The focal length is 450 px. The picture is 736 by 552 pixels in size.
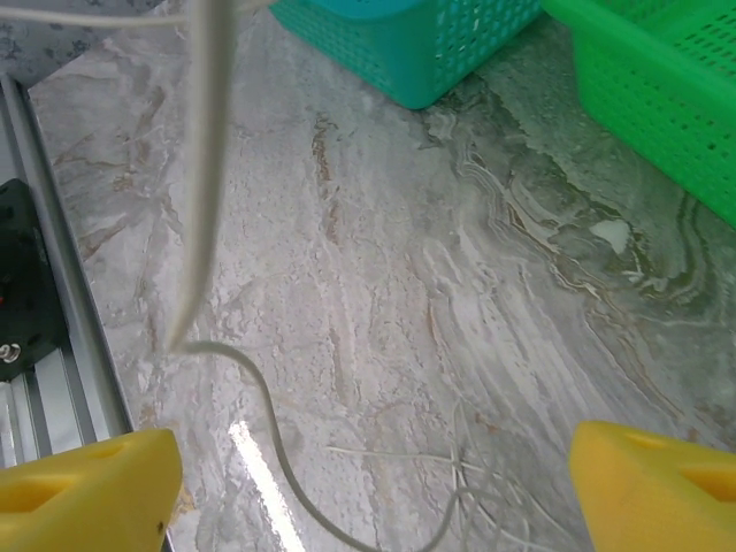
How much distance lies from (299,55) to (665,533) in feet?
1.36

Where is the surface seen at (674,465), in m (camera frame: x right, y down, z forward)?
(0.049, 0.030, 0.071)

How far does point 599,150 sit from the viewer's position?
0.27 metres

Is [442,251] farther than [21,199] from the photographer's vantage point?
No

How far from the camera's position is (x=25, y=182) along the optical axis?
416 millimetres

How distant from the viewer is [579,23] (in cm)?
19.7

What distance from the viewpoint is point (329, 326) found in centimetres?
26.7

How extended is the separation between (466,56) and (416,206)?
0.362ft

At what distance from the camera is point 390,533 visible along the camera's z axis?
21.0cm

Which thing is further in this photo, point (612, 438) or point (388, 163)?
point (388, 163)

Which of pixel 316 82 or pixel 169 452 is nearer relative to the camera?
pixel 169 452

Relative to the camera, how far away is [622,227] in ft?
0.81

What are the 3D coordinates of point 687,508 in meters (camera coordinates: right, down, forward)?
(0.044, 0.032, 0.061)

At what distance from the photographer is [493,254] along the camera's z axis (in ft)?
0.85

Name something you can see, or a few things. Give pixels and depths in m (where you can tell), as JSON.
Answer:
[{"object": "marbled table", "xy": [380, 265], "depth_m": 0.277}, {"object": "pale cable", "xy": [205, 173]}]

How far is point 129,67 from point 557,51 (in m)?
0.41

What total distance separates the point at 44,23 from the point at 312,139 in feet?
1.37

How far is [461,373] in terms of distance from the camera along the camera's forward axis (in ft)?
0.77
